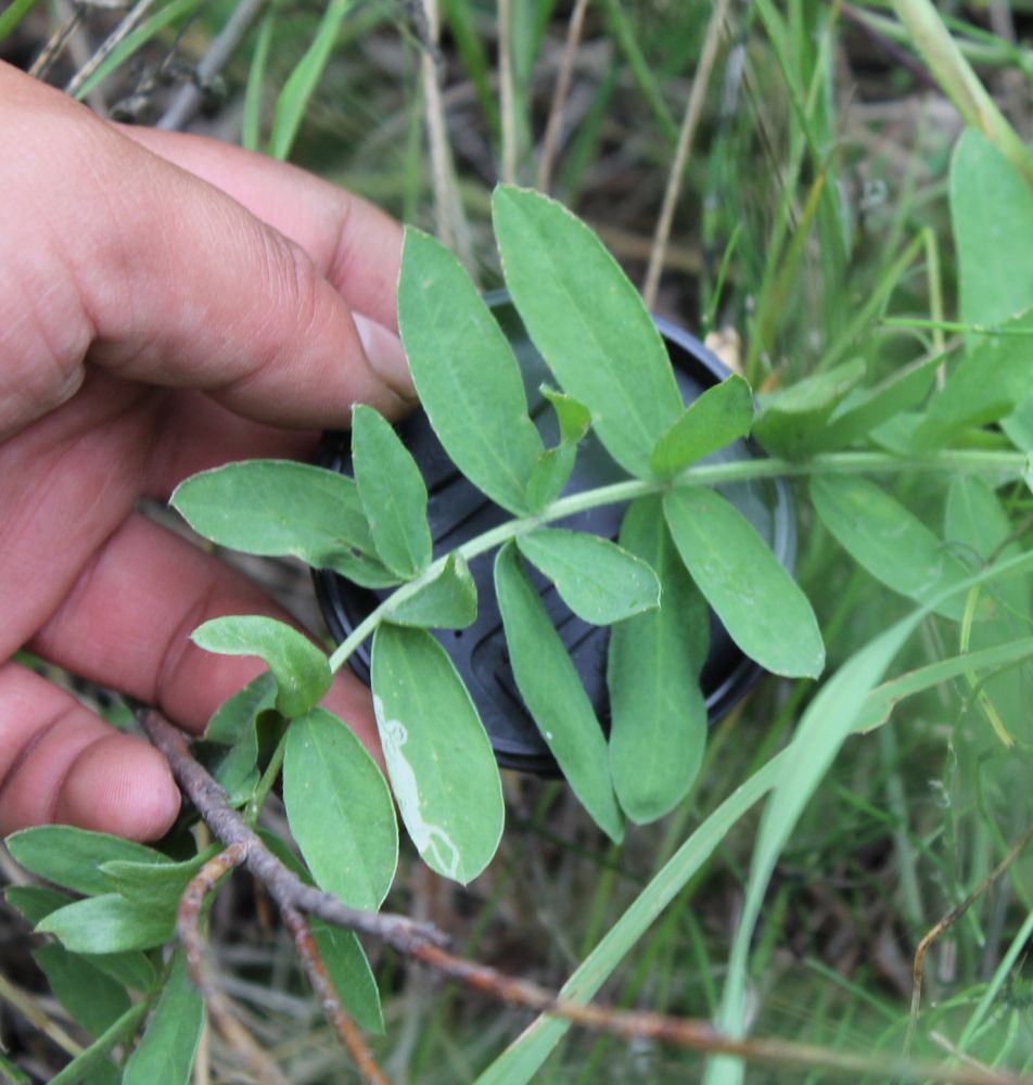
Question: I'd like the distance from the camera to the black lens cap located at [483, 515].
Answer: 25.4cm

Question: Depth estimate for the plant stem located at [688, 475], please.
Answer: 23.7cm

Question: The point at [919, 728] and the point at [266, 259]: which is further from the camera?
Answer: the point at [919, 728]

